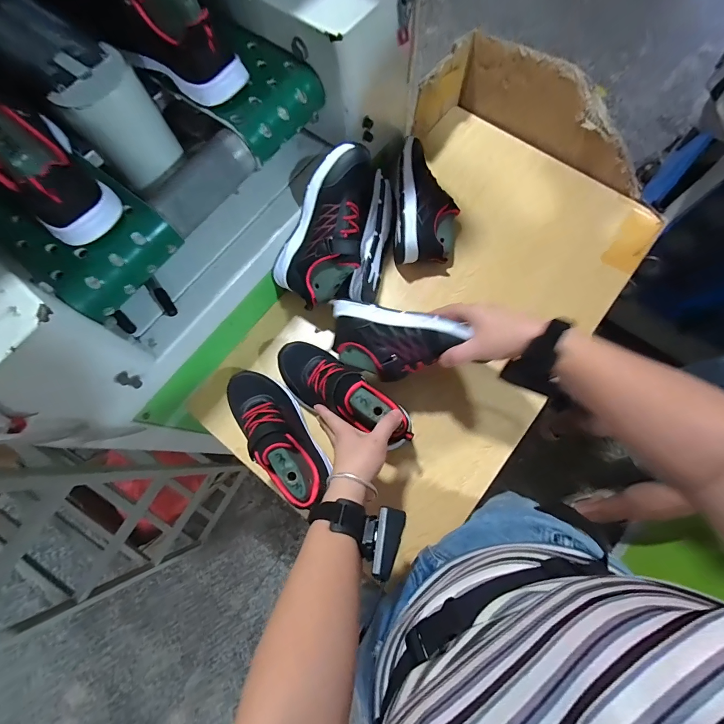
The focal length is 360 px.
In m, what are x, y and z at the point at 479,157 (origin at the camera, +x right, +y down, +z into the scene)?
(0.232, -0.403, 0.701)

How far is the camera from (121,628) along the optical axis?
118.8 centimetres

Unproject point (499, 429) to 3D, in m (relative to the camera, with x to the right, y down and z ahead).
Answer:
(0.220, 0.109, 0.571)

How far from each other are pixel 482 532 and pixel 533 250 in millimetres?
498

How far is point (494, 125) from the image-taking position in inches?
28.95

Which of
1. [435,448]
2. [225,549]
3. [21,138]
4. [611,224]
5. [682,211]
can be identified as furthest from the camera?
[225,549]

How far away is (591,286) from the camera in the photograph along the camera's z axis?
2.010ft

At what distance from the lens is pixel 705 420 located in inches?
12.06

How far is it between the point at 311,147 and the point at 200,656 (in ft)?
5.024

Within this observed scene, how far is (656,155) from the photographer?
1.659 metres

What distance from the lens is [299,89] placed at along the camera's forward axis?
0.463 metres

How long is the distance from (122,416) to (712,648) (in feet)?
1.934

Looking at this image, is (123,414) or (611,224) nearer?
(123,414)

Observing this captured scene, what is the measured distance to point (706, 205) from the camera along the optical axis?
844mm

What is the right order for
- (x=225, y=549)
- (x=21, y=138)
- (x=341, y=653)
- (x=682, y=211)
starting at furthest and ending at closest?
(x=225, y=549) → (x=682, y=211) → (x=21, y=138) → (x=341, y=653)

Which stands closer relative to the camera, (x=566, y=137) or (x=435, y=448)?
(x=435, y=448)

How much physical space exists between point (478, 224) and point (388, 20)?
0.344 meters

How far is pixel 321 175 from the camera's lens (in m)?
0.515

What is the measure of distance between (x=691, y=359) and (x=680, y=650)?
1295 mm

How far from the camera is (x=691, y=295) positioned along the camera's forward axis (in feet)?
3.251

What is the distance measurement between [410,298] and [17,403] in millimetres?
527

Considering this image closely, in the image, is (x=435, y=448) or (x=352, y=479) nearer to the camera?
(x=352, y=479)

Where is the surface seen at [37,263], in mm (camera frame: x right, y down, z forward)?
(-372, -112, 408)
